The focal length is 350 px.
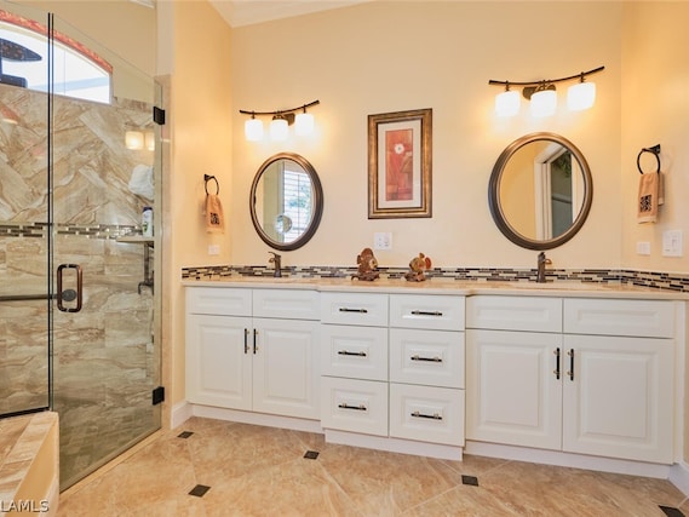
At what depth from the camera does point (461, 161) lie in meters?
2.48

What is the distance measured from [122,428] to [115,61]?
2.35m

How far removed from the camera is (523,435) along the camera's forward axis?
6.12 ft

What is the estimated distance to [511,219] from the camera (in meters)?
2.38

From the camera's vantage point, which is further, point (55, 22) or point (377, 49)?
point (377, 49)

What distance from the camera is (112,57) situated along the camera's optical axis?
7.48 feet

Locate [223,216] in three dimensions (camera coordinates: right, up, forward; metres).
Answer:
(-0.96, 0.34, 2.80)

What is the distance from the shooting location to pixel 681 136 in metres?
1.72

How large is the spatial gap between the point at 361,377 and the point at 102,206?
7.15 feet

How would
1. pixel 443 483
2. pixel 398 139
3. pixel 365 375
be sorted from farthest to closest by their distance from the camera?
1. pixel 398 139
2. pixel 365 375
3. pixel 443 483

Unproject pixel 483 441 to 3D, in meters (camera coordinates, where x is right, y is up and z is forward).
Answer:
(0.77, -1.01, 1.93)

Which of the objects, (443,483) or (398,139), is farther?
(398,139)

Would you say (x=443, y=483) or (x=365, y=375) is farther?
(x=365, y=375)

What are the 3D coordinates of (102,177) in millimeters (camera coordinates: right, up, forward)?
(-1753, 588, 2572)

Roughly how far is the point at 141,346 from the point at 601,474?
112 inches

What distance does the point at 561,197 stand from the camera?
7.60 feet

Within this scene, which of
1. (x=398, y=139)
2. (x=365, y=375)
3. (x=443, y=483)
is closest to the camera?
(x=443, y=483)

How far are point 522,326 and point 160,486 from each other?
79.3 inches

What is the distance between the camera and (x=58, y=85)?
2.17 metres

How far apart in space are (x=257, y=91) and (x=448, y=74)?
5.04 feet

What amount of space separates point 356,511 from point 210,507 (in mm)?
655

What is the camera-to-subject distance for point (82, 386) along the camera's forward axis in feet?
7.70

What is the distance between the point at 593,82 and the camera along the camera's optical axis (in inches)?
89.3
